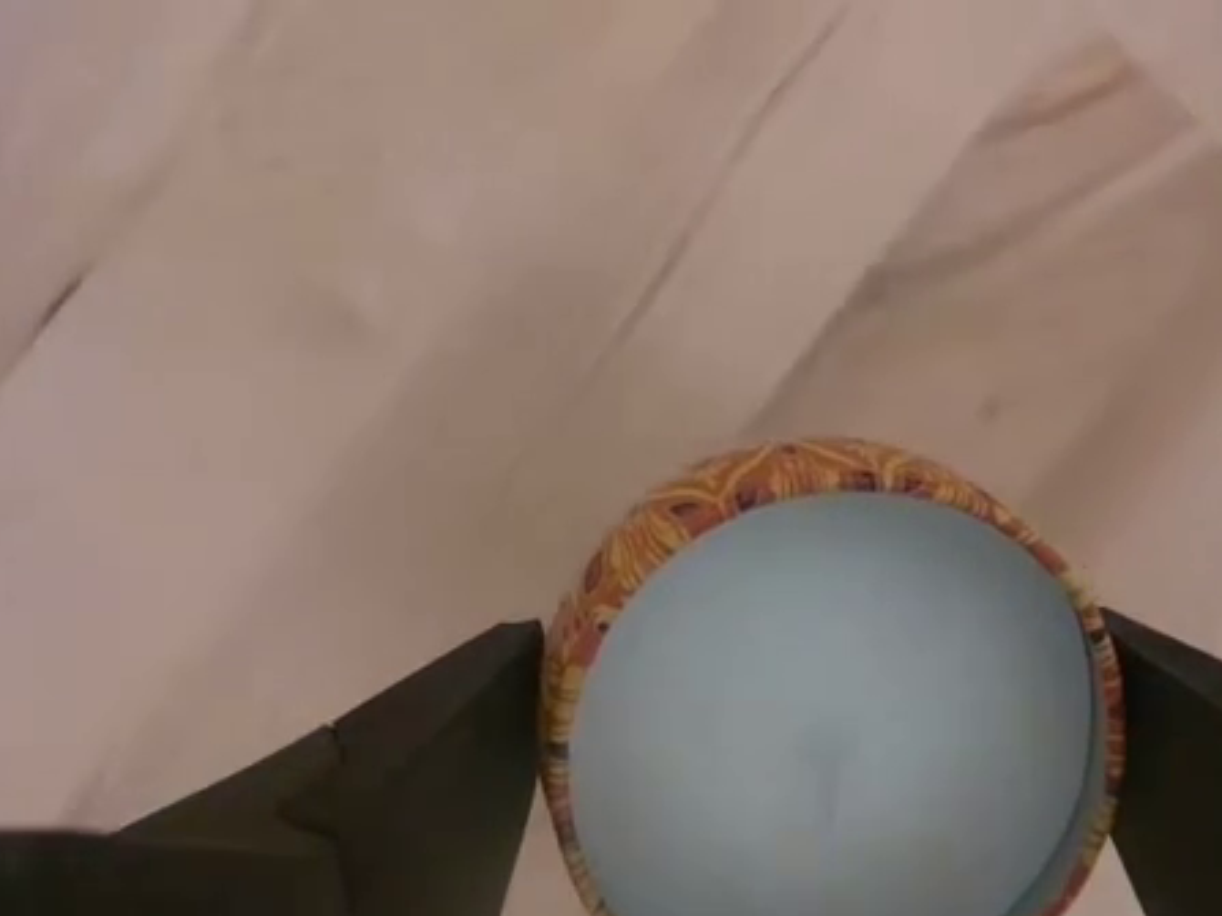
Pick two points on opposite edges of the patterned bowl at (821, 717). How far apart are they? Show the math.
Physical size ~ 6.0 cm
Edges: (539, 710), (1124, 710)
Apparent size = 1124 - 539 = 585 px
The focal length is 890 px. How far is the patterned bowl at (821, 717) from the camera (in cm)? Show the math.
Depth = focal length * physical size / apparent size = 890 * 6.0 / 585 = 9.1 cm
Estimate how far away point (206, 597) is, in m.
0.141
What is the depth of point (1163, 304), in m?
0.155
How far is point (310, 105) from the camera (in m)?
0.136
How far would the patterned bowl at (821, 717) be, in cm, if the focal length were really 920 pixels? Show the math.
Depth = focal length * physical size / apparent size = 920 * 6.0 / 585 = 9.4 cm
